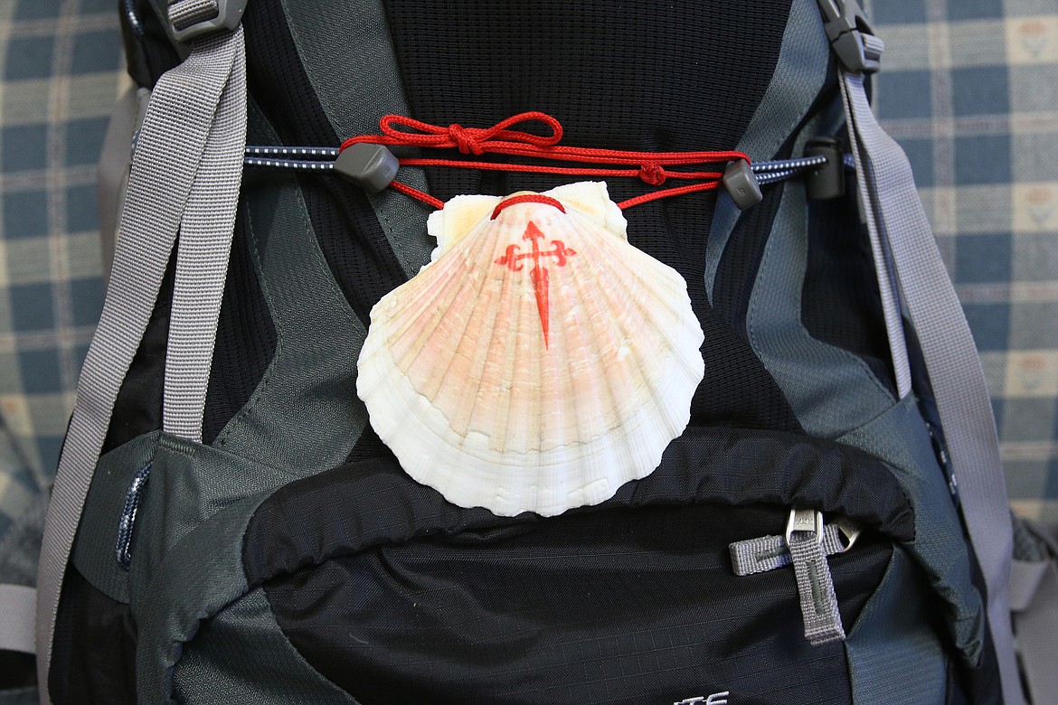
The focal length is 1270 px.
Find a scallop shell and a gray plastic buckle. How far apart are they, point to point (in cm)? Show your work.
Scallop shell: at (531, 354), depth ≈ 42.0 cm
Gray plastic buckle: at (367, 166), depth ≈ 44.6 cm
Difference in the image plane ≈ 8.7 cm
Depth difference = 44.6 - 42.0 = 2.6 cm
Straight-line distance = √(difference in the image plane² + depth difference²) = √(8.7² + 2.6²) = 9.1 cm
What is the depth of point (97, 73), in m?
0.611
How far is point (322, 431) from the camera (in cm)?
45.0
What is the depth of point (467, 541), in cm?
43.3
